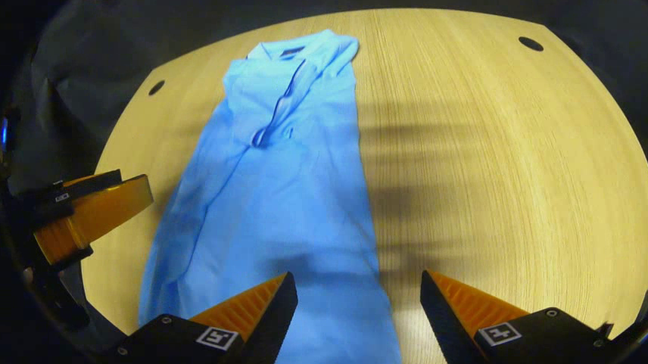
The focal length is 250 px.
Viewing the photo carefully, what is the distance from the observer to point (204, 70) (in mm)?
417

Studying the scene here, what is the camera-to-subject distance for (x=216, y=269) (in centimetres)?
21.0

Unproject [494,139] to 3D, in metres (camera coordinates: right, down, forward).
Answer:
(0.176, -0.049, 0.202)

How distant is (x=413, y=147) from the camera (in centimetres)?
22.2

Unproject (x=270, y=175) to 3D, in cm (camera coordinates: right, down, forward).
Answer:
(-5.5, -0.7, 24.2)

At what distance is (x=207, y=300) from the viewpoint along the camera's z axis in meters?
0.20

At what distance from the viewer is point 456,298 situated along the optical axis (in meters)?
0.10

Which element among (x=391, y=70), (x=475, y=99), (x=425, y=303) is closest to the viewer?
(x=425, y=303)

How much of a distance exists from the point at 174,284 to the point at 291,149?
0.726 ft

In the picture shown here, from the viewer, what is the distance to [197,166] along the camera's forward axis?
27.1 centimetres

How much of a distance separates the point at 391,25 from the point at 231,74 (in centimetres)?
30.2

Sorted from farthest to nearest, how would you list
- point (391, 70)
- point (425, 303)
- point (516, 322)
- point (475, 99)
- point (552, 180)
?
point (391, 70) > point (475, 99) > point (552, 180) > point (425, 303) > point (516, 322)

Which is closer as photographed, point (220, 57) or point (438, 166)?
point (438, 166)

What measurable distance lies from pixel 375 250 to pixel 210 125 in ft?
0.91

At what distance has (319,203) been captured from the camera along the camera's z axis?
21.6 centimetres

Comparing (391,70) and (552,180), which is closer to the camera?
(552,180)

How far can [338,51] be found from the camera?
29.6 centimetres

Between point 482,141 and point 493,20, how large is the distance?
41.2 cm

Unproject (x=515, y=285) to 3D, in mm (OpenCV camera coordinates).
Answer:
(159, 104, 139)

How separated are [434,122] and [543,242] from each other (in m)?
0.18

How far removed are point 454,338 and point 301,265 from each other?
143 mm

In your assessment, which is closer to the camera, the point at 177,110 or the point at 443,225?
the point at 443,225

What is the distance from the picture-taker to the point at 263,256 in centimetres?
20.6
